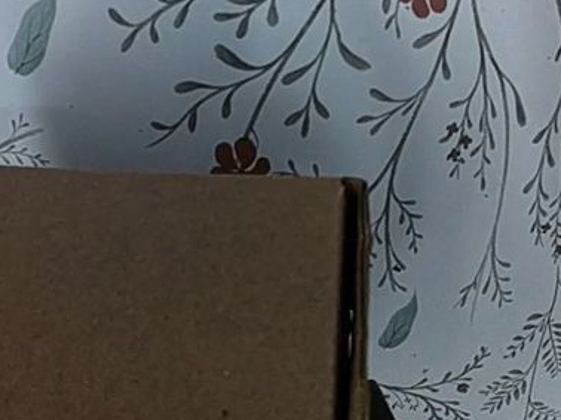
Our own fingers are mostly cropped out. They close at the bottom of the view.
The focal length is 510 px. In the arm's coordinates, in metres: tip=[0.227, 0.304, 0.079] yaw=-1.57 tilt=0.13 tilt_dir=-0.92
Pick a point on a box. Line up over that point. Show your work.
Box: pixel (71, 336)
Spot straight below the gripper: (311, 232)
Offset right in the picture ≈ -0.035 m
Offset up in the picture ≈ 0.041 m (as if seen from straight overhead; perspective puts the point's pixel below the landing spot)
Picture right, in the arm's axes = (cos(yaw), sin(yaw)) = (cos(-1.57), sin(-1.57)) = (0.001, -1.000)
Picture up, in the arm's axes = (-sin(yaw), cos(yaw)) = (1.000, 0.001)
Move = offset right * picture right + offset up * picture up = -0.035 * (0.001, -1.000) + 0.041 * (1.000, 0.001) = (0.041, 0.035) m
Target = tip + move = (0.227, 0.304) + (0.041, 0.035) = (0.268, 0.339) m
Distance to move = sqrt(0.041^2 + 0.035^2) = 0.054 m
Lined up before moving (within 0.02 m)? 0.054 >= 0.02, so no
